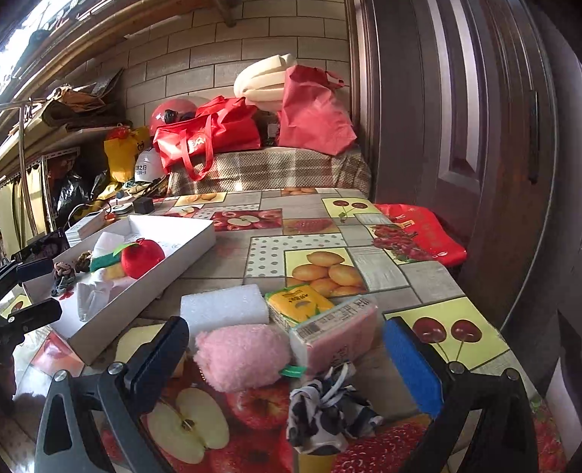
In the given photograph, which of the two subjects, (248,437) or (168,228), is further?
(168,228)

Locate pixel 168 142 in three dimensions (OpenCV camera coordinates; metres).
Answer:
(-0.452, -0.358, 0.737)

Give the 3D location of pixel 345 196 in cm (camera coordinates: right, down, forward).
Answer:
(14.6, -10.9, 61.8)

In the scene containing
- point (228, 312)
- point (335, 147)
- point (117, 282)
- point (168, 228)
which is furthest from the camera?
point (335, 147)

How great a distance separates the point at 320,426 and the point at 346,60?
1.290 meters

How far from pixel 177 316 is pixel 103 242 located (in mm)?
357

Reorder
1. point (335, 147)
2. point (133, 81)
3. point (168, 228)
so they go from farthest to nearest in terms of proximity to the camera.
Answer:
point (133, 81), point (335, 147), point (168, 228)

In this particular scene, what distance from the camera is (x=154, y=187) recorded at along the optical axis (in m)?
0.847

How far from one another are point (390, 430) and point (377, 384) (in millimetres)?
44

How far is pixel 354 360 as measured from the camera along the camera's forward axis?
0.174 m

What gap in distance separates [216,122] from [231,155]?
131 mm

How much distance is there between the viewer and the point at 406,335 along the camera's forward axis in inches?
3.41

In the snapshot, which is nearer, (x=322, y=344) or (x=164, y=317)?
(x=322, y=344)

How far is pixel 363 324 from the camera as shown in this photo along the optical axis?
165 millimetres

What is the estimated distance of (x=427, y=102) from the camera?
625mm

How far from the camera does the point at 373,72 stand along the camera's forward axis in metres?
0.653

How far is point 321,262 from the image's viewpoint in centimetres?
33.4

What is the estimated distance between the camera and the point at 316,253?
358 mm

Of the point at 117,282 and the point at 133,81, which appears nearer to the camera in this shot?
the point at 117,282

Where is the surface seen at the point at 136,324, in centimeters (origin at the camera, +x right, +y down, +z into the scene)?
(-17.6, 9.7, 21.0)

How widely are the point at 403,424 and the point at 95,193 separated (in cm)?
128.4

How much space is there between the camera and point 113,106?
2.732 feet

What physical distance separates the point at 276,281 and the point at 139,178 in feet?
3.029
